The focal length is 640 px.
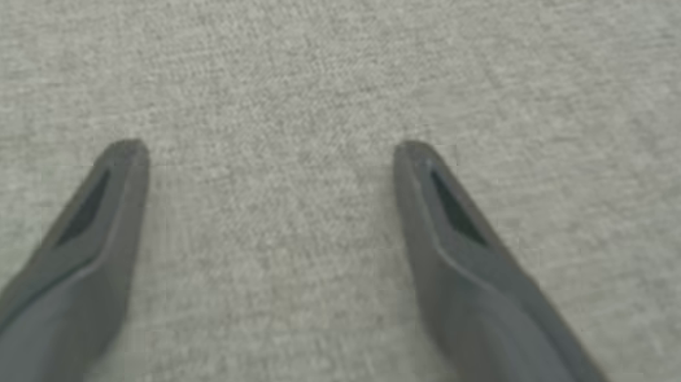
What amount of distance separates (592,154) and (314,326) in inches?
2.23

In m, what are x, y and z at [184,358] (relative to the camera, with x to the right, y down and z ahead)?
(-0.021, 0.023, 0.087)

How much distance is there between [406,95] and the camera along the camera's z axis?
0.117m

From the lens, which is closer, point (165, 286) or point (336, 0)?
point (165, 286)

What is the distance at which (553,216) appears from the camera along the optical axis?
104mm

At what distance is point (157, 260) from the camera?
0.095 m

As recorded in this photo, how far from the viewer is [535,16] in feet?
0.433

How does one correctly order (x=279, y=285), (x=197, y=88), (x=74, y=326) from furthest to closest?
1. (x=197, y=88)
2. (x=279, y=285)
3. (x=74, y=326)

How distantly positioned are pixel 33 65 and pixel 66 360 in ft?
0.229

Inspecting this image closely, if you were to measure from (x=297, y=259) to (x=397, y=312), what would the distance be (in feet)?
0.054

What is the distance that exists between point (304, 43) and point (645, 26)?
2.76 inches

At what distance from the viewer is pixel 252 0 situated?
0.430ft

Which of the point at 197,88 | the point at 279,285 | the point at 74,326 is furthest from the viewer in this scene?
the point at 197,88

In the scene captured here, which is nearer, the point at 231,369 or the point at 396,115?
the point at 231,369

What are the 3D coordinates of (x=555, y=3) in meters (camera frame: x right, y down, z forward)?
(0.046, -0.040, 0.135)

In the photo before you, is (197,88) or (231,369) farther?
(197,88)

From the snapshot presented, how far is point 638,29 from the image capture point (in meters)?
0.131

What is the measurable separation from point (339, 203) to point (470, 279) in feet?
0.094

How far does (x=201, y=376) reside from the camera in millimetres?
86

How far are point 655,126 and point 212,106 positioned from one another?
0.260 ft

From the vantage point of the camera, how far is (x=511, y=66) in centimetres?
12.3

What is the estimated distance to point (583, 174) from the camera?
0.358 ft

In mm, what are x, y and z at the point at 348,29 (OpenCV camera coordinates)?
(2, -33, 127)
